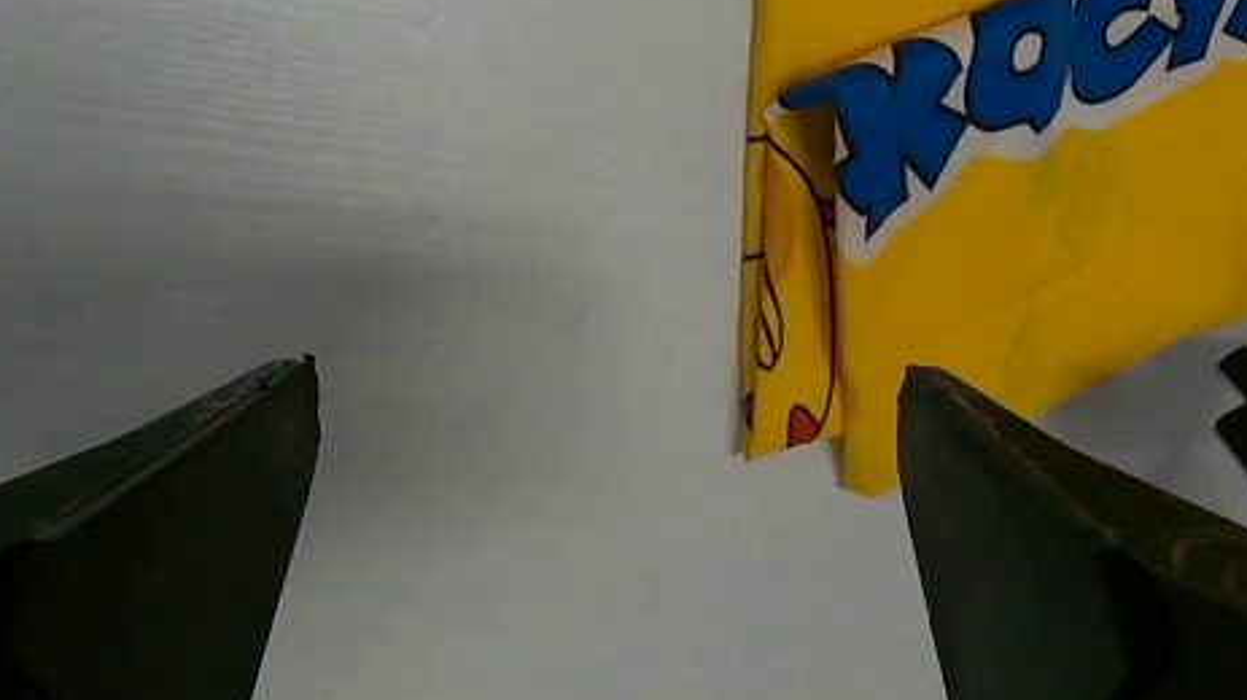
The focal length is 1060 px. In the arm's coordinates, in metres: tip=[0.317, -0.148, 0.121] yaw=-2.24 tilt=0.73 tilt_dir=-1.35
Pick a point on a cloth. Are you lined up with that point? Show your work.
Cloth: pixel (1135, 57)
Going straight down, the gripper lands at: (384, 205)
Error right in the image ≈ 0.226 m
Error up in the image ≈ 0.021 m
Image right, in the arm's axes = (cos(yaw), sin(yaw)) = (cos(-2.24), sin(-2.24)) = (-0.620, -0.784)
Image up, in the arm's axes = (-sin(yaw), cos(yaw)) = (0.784, -0.620)
Move = error right × image right + error up × image up = 0.226 × (-0.620, -0.784) + 0.021 × (0.784, -0.620) = (-0.124, -0.190) m
New position = tip + move = (0.317, -0.148) + (-0.124, -0.190) = (0.193, -0.338) m
Distance to move = √((-0.124)² + (-0.190)²) = 0.227 m
Lined up (within 0.02 m)? 0.227 ≥ 0.02, so no
